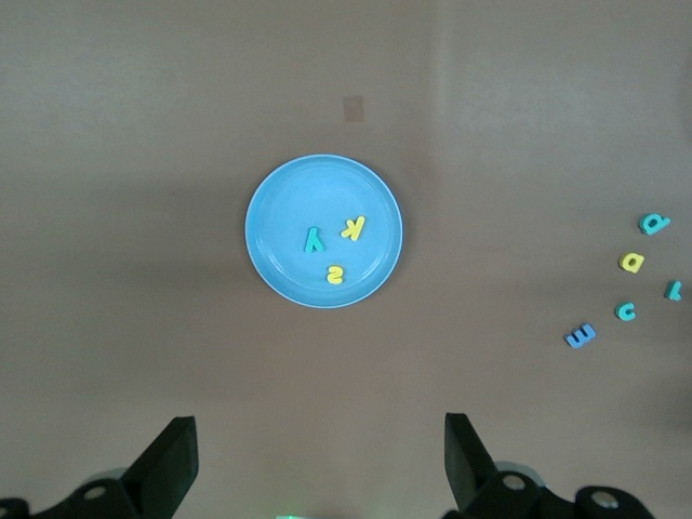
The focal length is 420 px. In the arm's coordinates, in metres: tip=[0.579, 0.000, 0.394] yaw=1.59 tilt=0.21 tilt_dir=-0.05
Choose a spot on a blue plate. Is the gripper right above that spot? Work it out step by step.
Blue plate: at (283, 207)
Spot straight below the gripper: (345, 221)
Offset right in the picture ≈ -0.079 m
Offset up in the picture ≈ 0.021 m
Picture right, in the arm's axes = (cos(yaw), sin(yaw)) = (cos(1.59), sin(1.59)) = (-0.019, 1.000)
Picture up, in the arm's axes = (-sin(yaw), cos(yaw)) = (-1.000, -0.019)
Move = offset right × picture right + offset up × picture up = -0.079 × (-0.019, 1.000) + 0.021 × (-1.000, -0.019) = (-0.019, -0.079) m
Target = tip + move = (0.579, 0.000) + (-0.019, -0.079) = (0.560, -0.079) m
Distance to move = √((-0.019)² + (-0.079)²) = 0.081 m
Lined up (within 0.02 m)? 0.081 ≥ 0.02, so no
